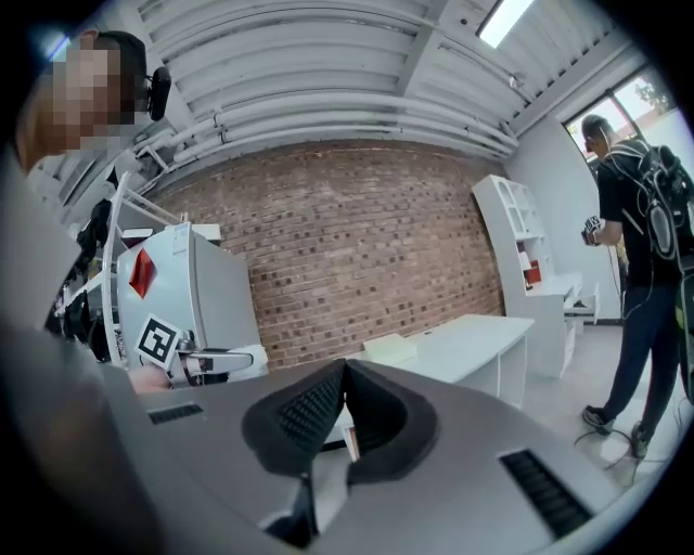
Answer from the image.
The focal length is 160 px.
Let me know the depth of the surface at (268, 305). approx. 100.4 cm
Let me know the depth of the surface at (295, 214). approx. 109.7 cm
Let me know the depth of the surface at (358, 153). approx. 124.5 cm
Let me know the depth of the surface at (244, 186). approx. 106.3 cm
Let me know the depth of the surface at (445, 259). approx. 124.3 cm
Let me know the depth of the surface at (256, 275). approx. 101.2 cm
